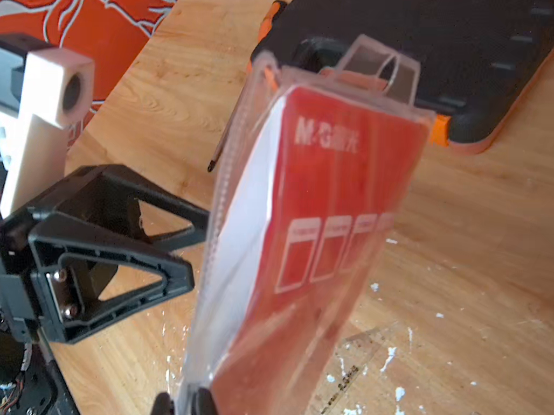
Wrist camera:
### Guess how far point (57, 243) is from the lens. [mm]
~164 millimetres

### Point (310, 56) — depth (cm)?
~43.4 centimetres

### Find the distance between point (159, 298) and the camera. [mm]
~198 millimetres

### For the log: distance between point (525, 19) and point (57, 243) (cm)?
~39.8 centimetres

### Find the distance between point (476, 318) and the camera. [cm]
~32.7 centimetres

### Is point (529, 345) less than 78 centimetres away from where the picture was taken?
Yes

